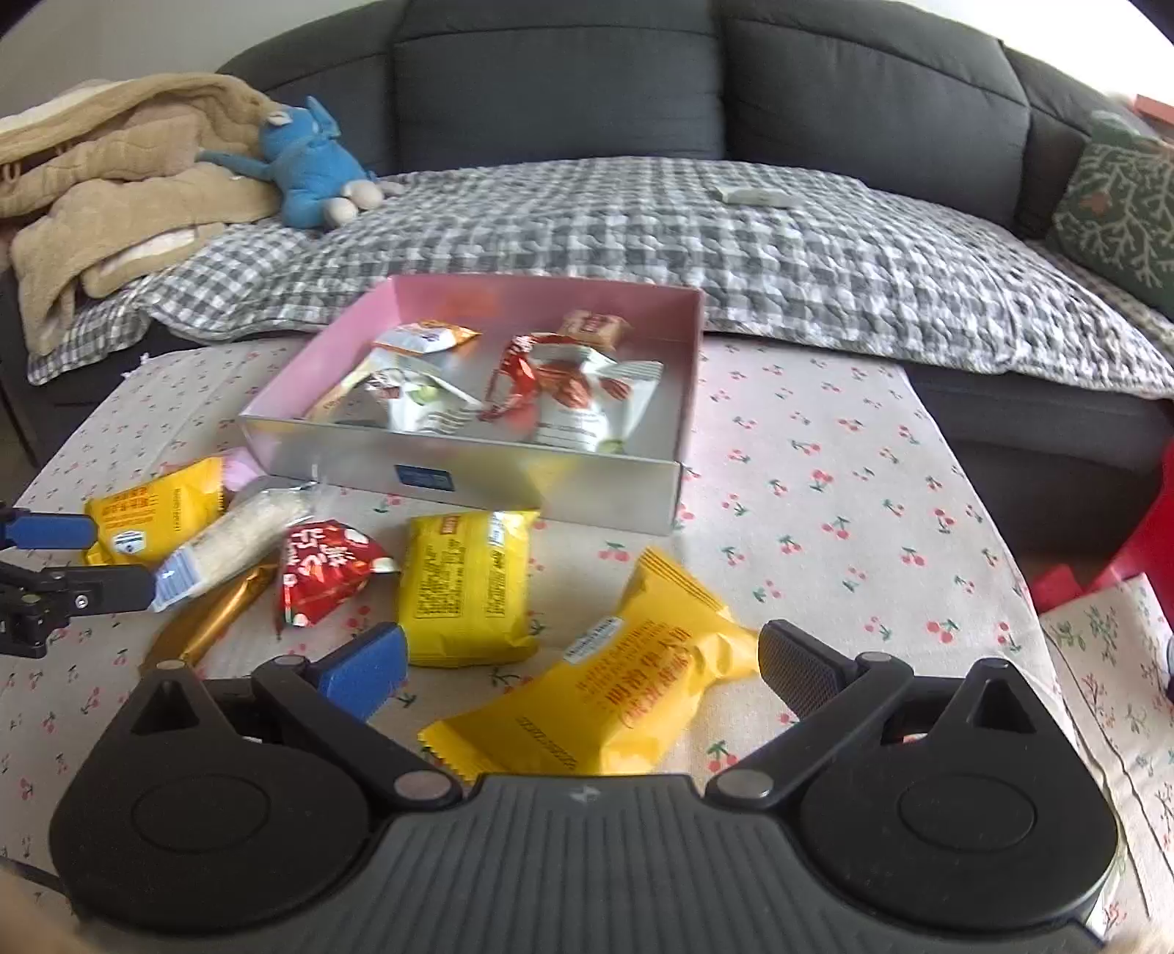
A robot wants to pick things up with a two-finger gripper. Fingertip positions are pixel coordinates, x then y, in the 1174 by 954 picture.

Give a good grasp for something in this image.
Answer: [[322, 664], [354, 522]]

